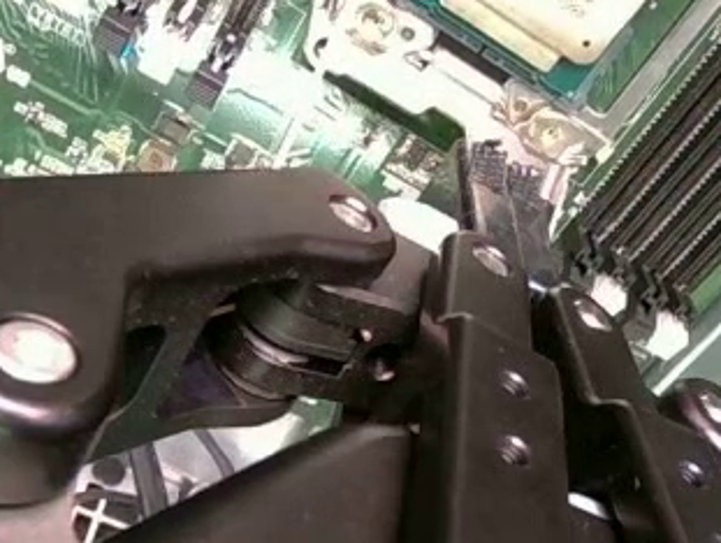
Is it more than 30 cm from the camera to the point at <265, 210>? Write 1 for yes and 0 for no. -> 0
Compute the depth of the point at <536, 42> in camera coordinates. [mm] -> Approx. 200 mm.
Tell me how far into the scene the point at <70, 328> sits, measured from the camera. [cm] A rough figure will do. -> Approx. 8 cm.
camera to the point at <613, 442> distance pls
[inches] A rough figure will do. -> Approx. 4 in.
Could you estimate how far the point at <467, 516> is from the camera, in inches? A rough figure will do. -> Approx. 3 in.
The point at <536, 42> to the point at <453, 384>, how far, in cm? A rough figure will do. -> Approx. 12 cm.
